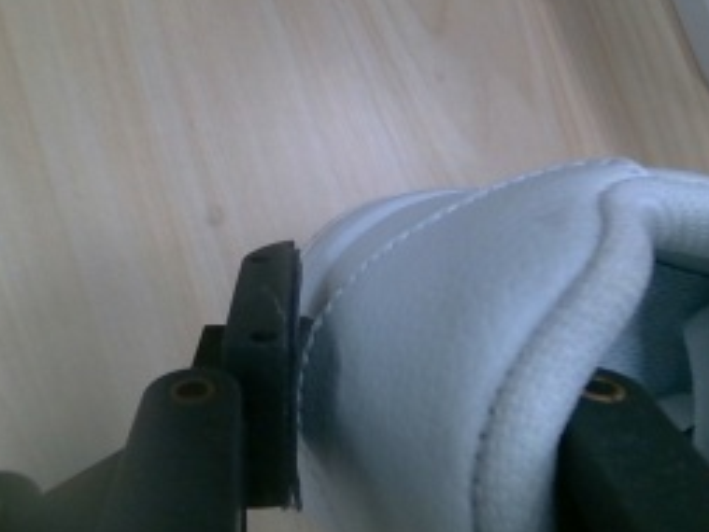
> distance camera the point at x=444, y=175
I'd say 7.7 inches.
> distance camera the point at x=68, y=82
I'd say 7.0 inches.
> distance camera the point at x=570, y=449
I'd say 2.6 inches.
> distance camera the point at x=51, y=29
I'd say 7.0 inches.
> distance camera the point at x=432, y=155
I'd say 7.7 inches.
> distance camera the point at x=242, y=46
I'd say 7.4 inches.
